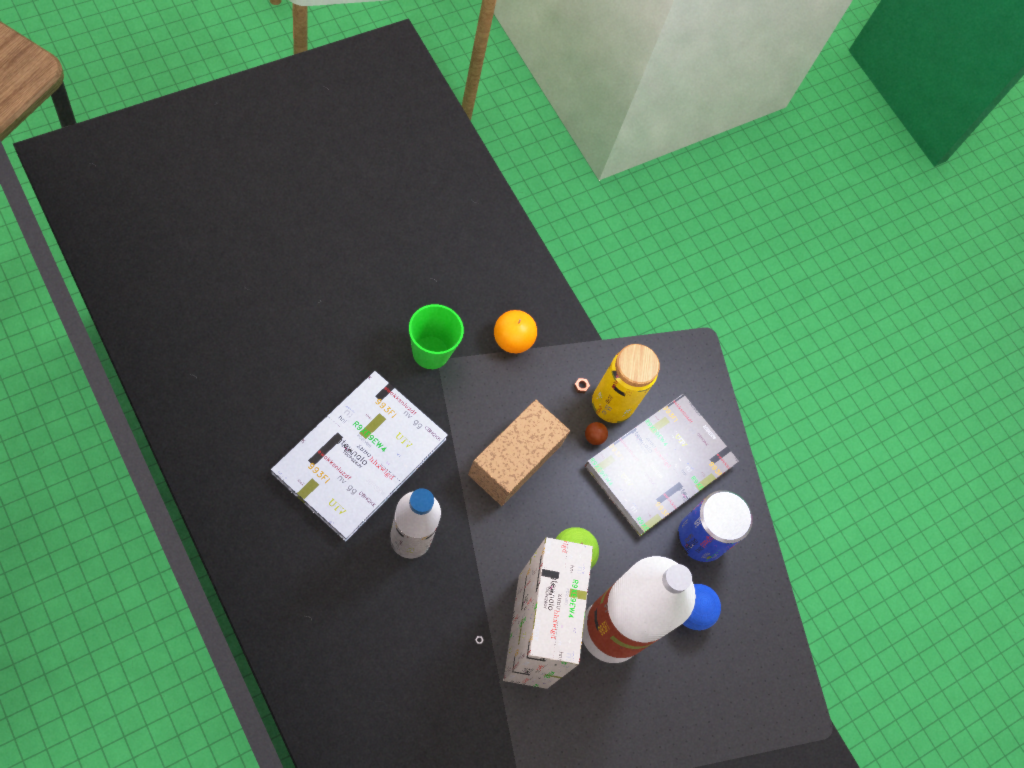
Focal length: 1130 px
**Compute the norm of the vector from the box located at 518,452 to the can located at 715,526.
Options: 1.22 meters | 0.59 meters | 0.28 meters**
0.28 meters

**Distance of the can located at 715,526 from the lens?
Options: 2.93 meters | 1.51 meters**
1.51 meters

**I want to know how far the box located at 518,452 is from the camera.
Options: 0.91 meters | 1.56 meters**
1.56 meters

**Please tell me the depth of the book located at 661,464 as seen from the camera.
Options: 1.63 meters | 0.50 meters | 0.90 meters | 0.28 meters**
1.63 meters

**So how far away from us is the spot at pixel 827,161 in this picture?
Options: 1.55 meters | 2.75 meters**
2.75 meters

